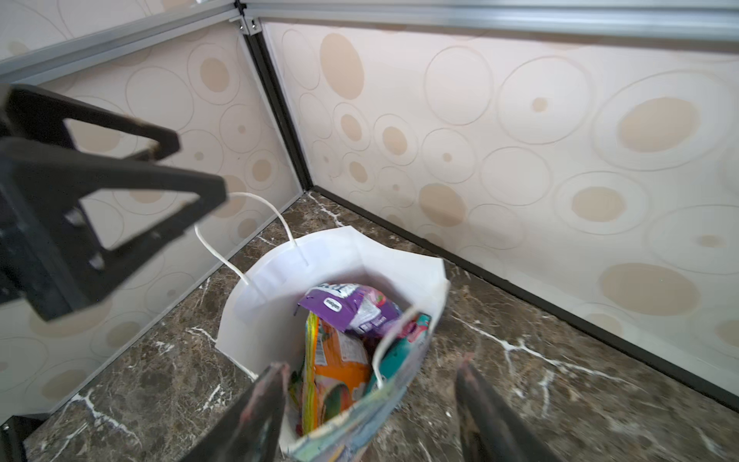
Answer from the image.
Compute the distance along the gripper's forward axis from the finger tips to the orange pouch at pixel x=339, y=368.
Approximately 0.133 metres.
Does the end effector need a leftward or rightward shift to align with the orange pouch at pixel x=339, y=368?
I'm going with left.
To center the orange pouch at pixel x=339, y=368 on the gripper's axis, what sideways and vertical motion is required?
Move 0.034 metres left and 0.174 metres down.
